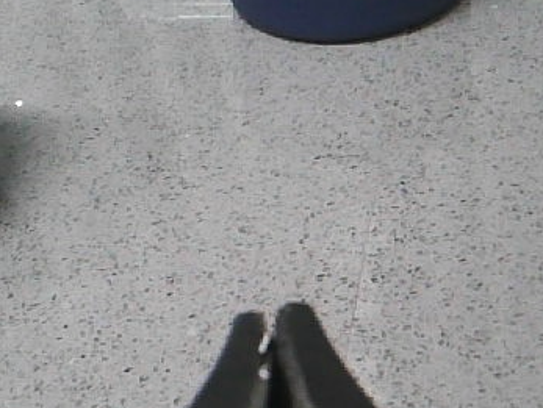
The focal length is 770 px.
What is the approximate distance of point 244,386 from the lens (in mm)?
90

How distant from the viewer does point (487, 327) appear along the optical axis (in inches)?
11.41

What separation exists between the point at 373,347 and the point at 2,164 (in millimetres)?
224

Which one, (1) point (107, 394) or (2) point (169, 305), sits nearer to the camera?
(1) point (107, 394)

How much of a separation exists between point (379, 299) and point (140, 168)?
0.146 meters

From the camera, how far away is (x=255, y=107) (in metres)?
0.414

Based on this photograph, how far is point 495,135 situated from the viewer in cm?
37.2

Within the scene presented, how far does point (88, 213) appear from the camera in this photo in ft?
1.202

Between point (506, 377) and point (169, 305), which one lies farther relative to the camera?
point (169, 305)

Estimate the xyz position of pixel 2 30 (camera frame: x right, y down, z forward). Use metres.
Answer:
(-0.183, -0.118, 0.520)

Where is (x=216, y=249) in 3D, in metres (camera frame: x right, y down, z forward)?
(-0.024, 0.020, 0.338)

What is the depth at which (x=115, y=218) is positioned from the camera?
36.1 centimetres

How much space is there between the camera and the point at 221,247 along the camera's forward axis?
338mm

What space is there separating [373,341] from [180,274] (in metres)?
0.088

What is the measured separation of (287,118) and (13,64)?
0.194 m

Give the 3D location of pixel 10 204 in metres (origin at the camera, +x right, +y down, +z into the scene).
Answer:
(-0.128, 0.000, 0.379)

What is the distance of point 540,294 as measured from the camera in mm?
298

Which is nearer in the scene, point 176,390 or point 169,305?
point 176,390

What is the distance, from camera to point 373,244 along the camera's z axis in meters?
0.328

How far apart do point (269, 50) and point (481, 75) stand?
124 millimetres

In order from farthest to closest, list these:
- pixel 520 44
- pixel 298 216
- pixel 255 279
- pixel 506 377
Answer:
pixel 520 44 → pixel 298 216 → pixel 255 279 → pixel 506 377

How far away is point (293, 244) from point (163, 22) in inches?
9.07

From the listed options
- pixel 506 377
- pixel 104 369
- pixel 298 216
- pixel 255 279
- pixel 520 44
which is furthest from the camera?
pixel 520 44
